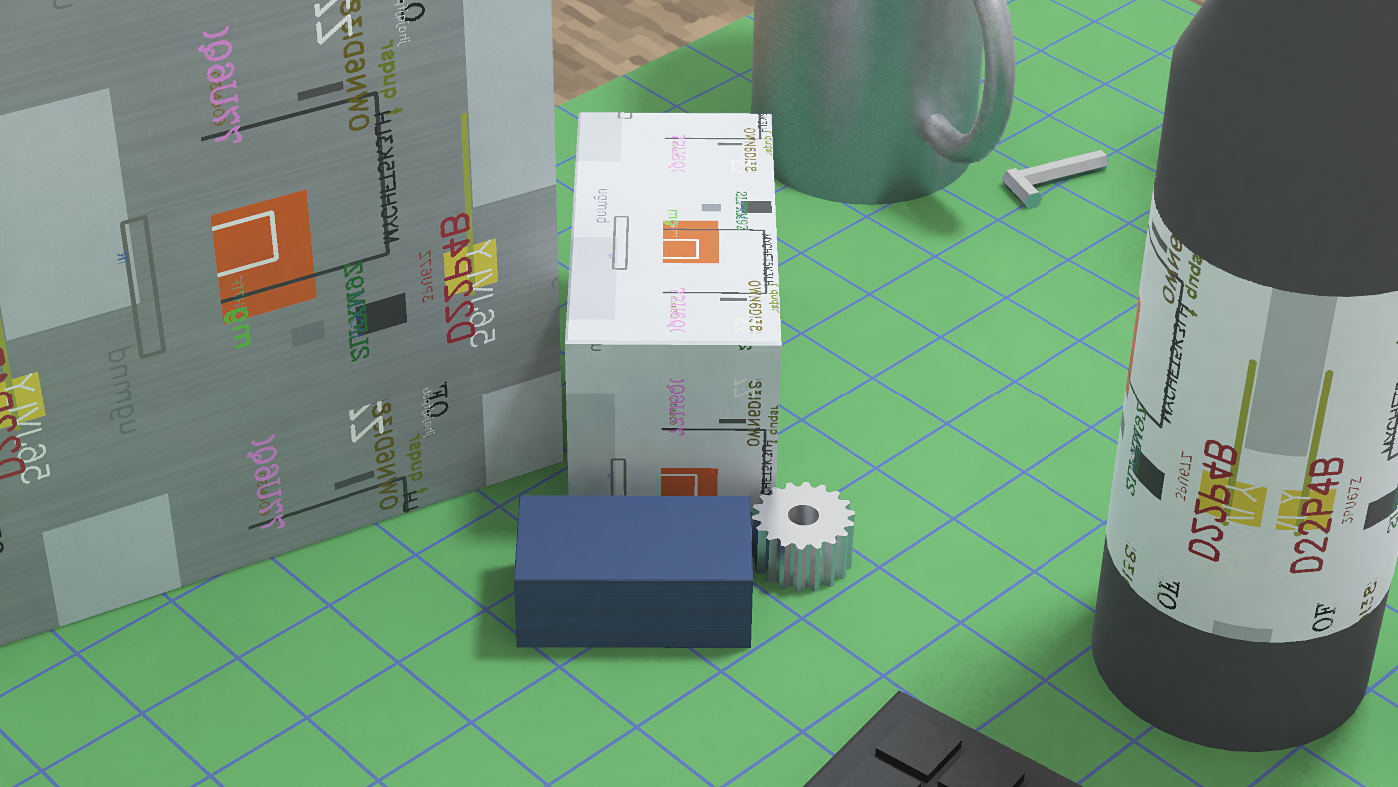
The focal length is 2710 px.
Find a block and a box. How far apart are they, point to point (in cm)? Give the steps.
Block: pixel (633, 572), depth ≈ 73.6 cm
Box: pixel (673, 307), depth ≈ 76.1 cm
Difference across the image ≈ 7.4 cm
Depth difference = 76.1 − 73.6 = 2.5 cm
Distance = √(difference across the image² + depth difference²) = √(7.4² + 2.5²) = 7.8 cm
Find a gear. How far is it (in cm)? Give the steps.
Position in the image: (802, 536)
Edges: (798, 591), (805, 482)
Apparent span = √((805 − 798)² + (591 − 482)²) = 109 px
Real span ≈ 3.3 cm
Depth = focal length × real span ÷ apparent span = 2710 × 3.3 ÷ 109 = 82.0 cm
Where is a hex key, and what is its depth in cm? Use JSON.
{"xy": [1050, 175], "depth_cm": 92.9}
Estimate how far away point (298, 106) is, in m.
0.693
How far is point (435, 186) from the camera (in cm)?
72.9
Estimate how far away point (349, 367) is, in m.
0.750
